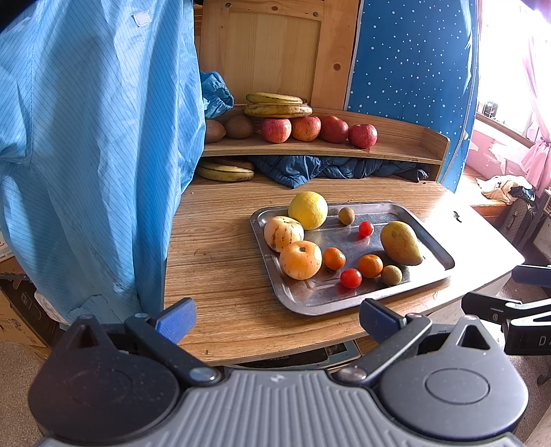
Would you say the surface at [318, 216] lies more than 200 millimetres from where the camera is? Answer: yes
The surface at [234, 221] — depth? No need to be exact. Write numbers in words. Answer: three hundred seventy-five millimetres
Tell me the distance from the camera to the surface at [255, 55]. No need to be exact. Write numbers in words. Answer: four hundred forty-two millimetres
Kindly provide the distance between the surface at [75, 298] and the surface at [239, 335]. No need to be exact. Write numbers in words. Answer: three hundred eight millimetres
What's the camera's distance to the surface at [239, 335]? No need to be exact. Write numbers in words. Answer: two hundred twenty-nine millimetres
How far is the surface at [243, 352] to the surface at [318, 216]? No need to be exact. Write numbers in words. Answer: two hundred eight millimetres
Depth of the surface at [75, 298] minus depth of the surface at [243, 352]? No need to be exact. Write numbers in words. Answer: ninety-nine millimetres
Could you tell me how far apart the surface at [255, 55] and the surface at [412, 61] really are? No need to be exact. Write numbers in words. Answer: four hundred three millimetres
